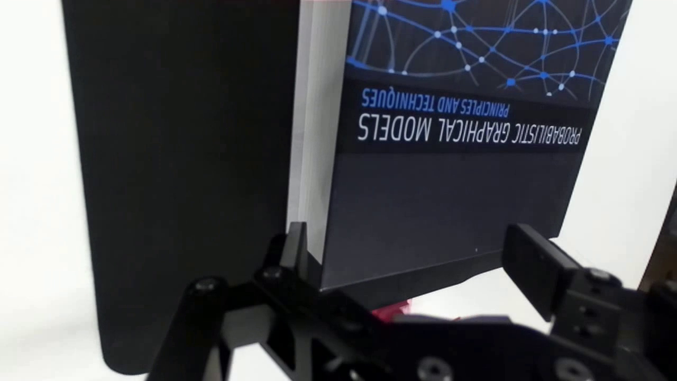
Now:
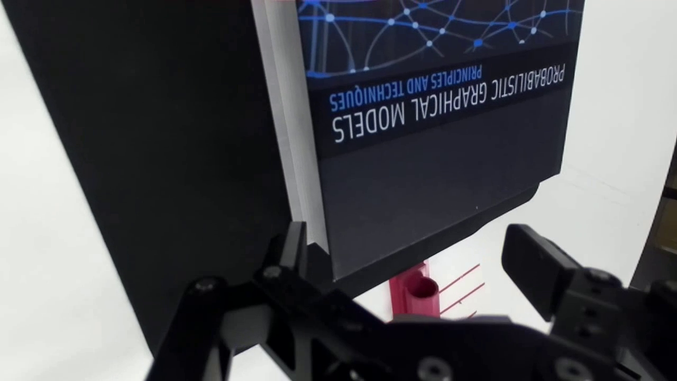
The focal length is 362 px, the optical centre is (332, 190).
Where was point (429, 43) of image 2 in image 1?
[467, 68]
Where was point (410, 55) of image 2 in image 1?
[448, 74]
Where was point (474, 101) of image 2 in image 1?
[495, 139]
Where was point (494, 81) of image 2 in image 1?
[517, 125]
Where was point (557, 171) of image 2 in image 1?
[556, 234]
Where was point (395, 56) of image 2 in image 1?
[433, 70]
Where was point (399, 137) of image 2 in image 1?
[419, 154]
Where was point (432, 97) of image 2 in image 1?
[459, 122]
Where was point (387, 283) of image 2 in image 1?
hidden
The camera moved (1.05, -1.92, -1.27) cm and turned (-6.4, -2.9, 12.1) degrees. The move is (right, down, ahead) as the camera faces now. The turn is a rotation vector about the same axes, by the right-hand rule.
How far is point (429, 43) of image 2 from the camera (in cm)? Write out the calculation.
In image 1: (467, 68)
Lens distortion: small
Without the rotation = (467, 68) rotated by (6.4, 2.9, -12.1) degrees = (460, -12)
Parallax in y = -12 - 43 = -55 px
Pixels from centre = -12 - 190 = -202 px
Depth = (focal length * move down - pixels from centre * move ahead) / parallax = (362 * (-1.92) - (-202) * (-1.27)) / (-55) = (-695.04 - 256.54) / (-55) = -951.58 / (-55) = 17.3 cm
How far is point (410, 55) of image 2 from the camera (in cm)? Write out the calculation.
In image 1: (448, 74)
Lens distortion: small
Without the rotation = (448, 74) rotated by (6.4, 2.9, -12.1) degrees = (441, 0)
Parallax in y = 0 - 55 = -55 px
Pixels from centre = 0 - 190 = -190 px
Depth = (focal length * move down - pixels from centre * move ahead) / parallax = (362 * (-1.92) - (-190) * (-1.27)) / (-55) = (-695.04 - 241.3) / (-55) = -936.34 / (-55) = 17.0 cm
